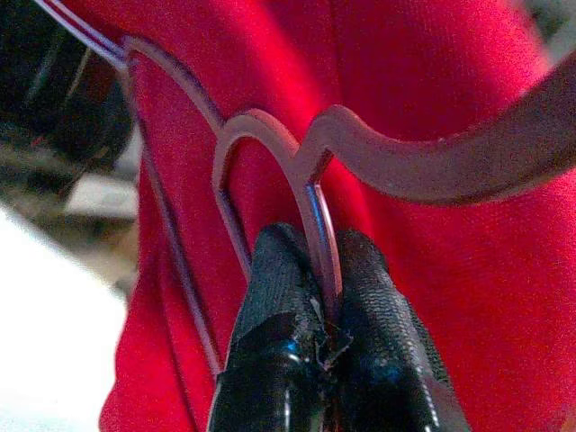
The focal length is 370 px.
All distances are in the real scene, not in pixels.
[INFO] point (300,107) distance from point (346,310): 50mm
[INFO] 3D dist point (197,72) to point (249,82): 27mm
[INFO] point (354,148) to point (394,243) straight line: 41mm
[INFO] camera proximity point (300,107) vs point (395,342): Point (395,342)
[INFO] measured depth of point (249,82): 93mm
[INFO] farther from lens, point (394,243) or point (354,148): Point (394,243)
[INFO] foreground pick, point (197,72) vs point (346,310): Point (346,310)
